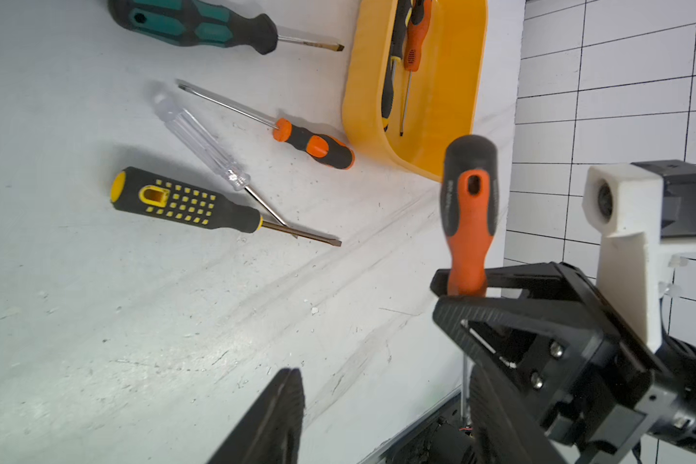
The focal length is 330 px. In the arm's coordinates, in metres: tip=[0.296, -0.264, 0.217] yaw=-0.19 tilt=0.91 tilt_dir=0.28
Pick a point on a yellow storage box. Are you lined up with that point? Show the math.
Yellow storage box: pixel (366, 28)
Going straight down, the gripper lands at: (160, 253)
Gap right in the image ≈ 0.165 m
Gap up in the image ≈ 0.170 m
Image right, in the arm's axes = (cos(yaw), sin(yaw)) = (cos(-0.19), sin(-0.19)) = (0.982, -0.189)
Image up, in the arm's axes = (-sin(yaw), cos(yaw)) = (0.189, 0.982)
Move = gap right · image right + gap up · image up = 0.165 · (0.982, -0.189) + 0.170 · (0.189, 0.982) = (0.194, 0.136) m
Goal = tip + move = (0.296, -0.264) + (0.194, 0.136) = (0.490, -0.128) m
Distance to move = √(0.194² + 0.136²) = 0.237 m
Lined up (within 0.02 m)? 0.237 ≥ 0.02, so no
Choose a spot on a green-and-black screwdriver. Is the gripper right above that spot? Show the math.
Green-and-black screwdriver: pixel (192, 23)
Going straight down, the gripper lands at: (160, 253)
Gap right in the image ≈ 0.017 m
Gap up in the image ≈ 0.138 m
Image right, in the arm's axes = (cos(yaw), sin(yaw)) = (cos(-0.19), sin(-0.19)) = (0.982, -0.189)
Image up, in the arm's axes = (-sin(yaw), cos(yaw)) = (0.189, 0.982)
Move = gap right · image right + gap up · image up = 0.017 · (0.982, -0.189) + 0.138 · (0.189, 0.982) = (0.043, 0.132) m
Goal = tip + move = (0.296, -0.264) + (0.043, 0.132) = (0.339, -0.132) m
Distance to move = √(0.043² + 0.132²) = 0.139 m
Lined up (within 0.02 m)? 0.139 ≥ 0.02, so no
